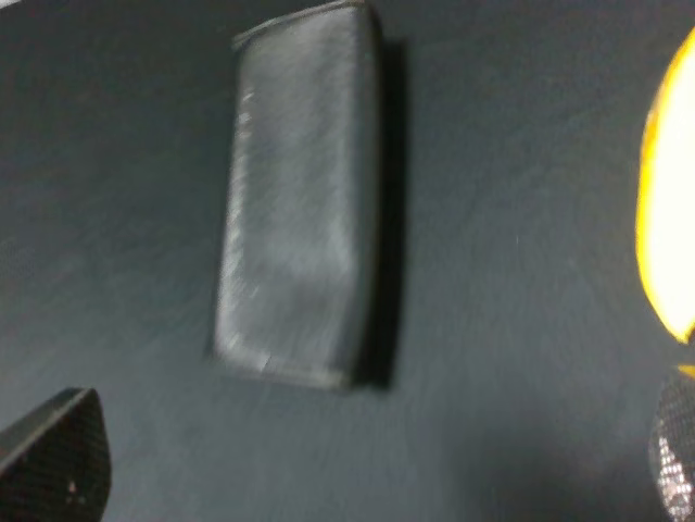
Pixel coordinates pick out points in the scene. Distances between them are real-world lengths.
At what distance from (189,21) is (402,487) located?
0.256 m

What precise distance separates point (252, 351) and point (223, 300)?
0.029 m

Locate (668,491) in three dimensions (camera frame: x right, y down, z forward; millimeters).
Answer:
(45, 32, 95)

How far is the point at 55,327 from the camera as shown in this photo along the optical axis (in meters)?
0.322

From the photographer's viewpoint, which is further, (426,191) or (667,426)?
(426,191)

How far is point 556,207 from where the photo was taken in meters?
0.310

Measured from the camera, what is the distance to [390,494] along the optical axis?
294mm

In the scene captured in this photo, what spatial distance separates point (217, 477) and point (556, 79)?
0.247 metres

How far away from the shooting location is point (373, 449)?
0.979 ft

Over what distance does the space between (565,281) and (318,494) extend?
148mm

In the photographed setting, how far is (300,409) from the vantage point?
0.999 ft

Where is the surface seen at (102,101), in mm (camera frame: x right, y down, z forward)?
(-129, -84, 343)

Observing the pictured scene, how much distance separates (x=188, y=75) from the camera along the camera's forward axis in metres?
0.341

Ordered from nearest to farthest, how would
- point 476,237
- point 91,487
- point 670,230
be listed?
point 91,487, point 670,230, point 476,237

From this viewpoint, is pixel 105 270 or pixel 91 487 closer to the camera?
pixel 91 487

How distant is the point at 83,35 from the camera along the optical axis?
1.157 ft

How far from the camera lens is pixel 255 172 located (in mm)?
301

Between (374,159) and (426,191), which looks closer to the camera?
(374,159)

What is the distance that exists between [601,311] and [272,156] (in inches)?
6.48

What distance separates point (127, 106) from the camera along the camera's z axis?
0.341 metres

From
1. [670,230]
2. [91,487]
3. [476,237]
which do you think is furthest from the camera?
[476,237]

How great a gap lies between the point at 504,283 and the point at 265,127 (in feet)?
0.432

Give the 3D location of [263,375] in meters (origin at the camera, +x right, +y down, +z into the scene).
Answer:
(-0.042, 0.052, 0.307)
